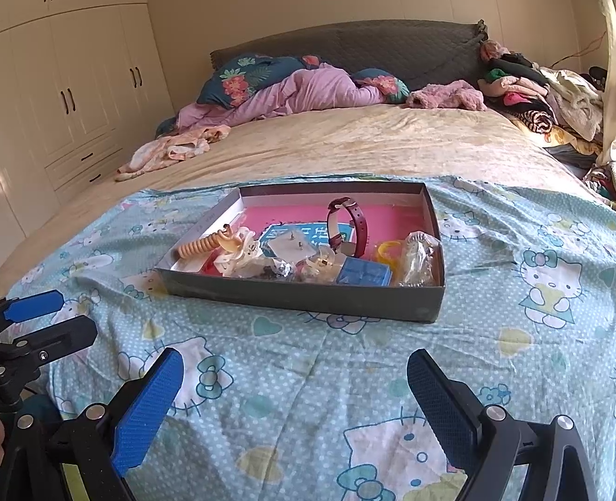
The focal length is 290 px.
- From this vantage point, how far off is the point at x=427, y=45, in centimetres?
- 145.2 cm.
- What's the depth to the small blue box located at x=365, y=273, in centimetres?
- 24.2 cm.
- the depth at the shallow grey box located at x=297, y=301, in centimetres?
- 25.6 cm.
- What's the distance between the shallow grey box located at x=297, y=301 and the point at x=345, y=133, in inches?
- 29.3 in.
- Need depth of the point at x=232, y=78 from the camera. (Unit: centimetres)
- 128.3 cm.
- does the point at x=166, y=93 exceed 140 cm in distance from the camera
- Yes.
